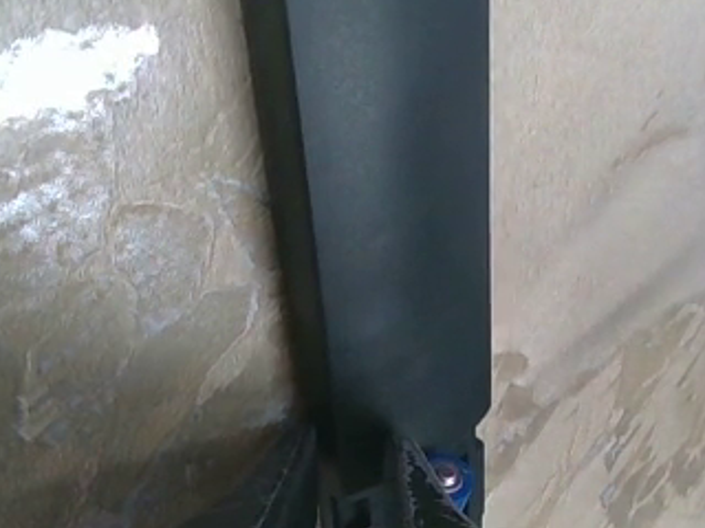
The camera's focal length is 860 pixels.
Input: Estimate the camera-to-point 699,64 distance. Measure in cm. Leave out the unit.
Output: 21.0
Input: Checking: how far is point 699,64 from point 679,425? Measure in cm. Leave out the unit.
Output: 12.8
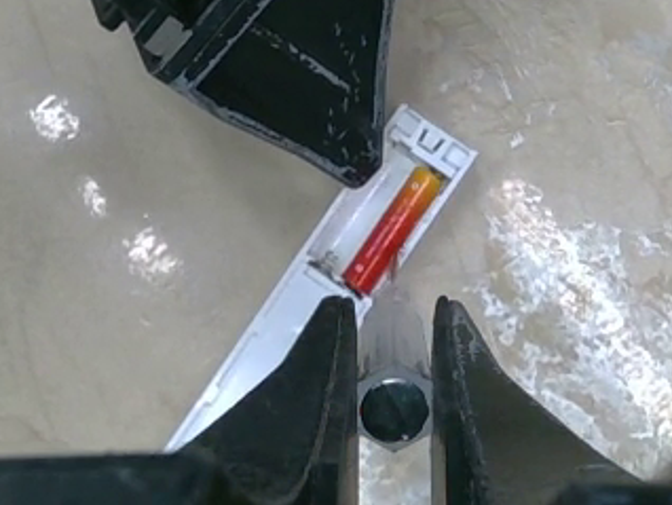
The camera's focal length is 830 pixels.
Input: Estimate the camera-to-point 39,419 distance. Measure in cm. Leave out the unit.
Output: 29.5
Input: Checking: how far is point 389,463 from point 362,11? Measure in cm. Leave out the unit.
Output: 15.0
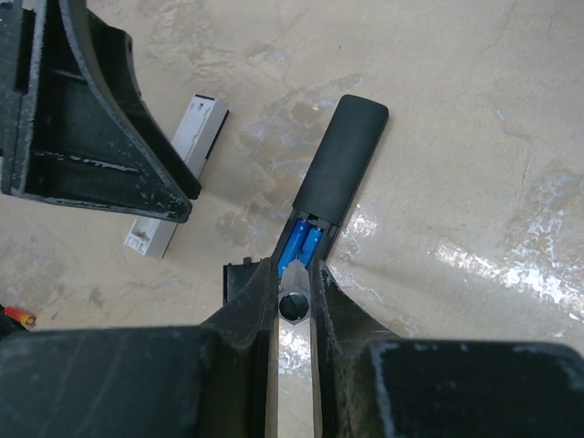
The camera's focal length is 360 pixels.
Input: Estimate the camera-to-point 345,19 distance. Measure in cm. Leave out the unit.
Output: 30.5
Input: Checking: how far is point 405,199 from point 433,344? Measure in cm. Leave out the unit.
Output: 22.4
